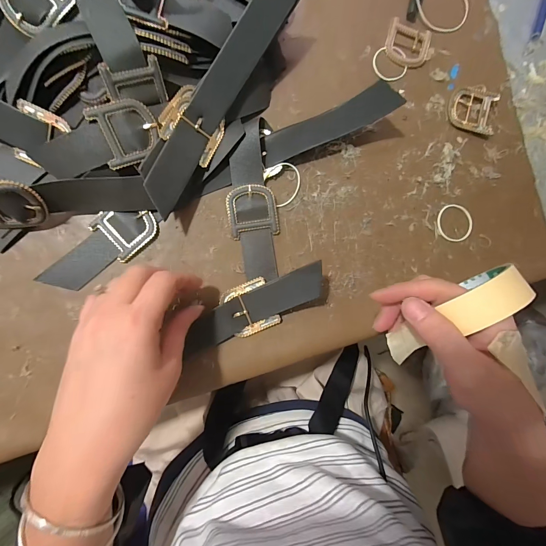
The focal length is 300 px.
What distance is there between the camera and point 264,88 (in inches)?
11.93

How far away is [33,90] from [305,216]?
25.1 cm

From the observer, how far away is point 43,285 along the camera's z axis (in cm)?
27.0

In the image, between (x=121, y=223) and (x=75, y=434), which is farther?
(x=121, y=223)

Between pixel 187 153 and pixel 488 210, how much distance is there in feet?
1.051

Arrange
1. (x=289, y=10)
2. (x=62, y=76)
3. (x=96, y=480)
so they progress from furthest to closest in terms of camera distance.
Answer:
(x=289, y=10)
(x=62, y=76)
(x=96, y=480)

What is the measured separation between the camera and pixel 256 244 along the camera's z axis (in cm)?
30.0

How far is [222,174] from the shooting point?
293mm

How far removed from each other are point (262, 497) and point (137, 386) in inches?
7.88

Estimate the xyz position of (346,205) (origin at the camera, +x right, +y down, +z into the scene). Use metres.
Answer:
(0.077, -0.070, 0.314)

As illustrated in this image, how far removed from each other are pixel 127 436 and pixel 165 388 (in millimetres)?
33

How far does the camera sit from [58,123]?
24.9 cm

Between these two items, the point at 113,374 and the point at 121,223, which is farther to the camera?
the point at 121,223

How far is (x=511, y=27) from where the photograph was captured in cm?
35.2

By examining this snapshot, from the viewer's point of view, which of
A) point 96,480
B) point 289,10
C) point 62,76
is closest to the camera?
point 96,480

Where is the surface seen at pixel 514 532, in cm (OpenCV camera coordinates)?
(20.1, 21.6, 25.2)

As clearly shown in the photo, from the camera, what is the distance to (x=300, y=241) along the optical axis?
30.7cm

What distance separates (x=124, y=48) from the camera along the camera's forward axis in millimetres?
239

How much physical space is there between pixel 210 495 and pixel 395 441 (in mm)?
431

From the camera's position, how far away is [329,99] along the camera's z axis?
0.319 meters

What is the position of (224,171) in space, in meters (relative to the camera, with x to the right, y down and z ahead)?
(-0.047, -0.099, 0.293)

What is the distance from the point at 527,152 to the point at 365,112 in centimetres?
21.1

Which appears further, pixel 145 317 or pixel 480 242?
pixel 480 242
